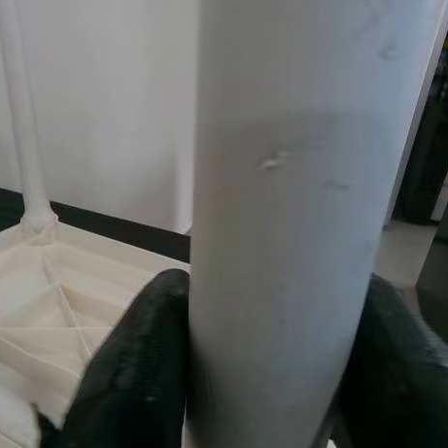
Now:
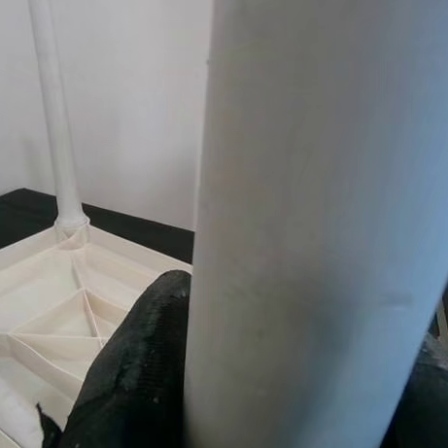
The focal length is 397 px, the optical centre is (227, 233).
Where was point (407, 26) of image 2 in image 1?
out of view
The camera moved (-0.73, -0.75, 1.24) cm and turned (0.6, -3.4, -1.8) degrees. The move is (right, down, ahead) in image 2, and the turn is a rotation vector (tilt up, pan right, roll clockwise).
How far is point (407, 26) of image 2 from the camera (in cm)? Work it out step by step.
Same point in image 1: out of view, so can't triangulate
Depth by eye: about 4.3 cm
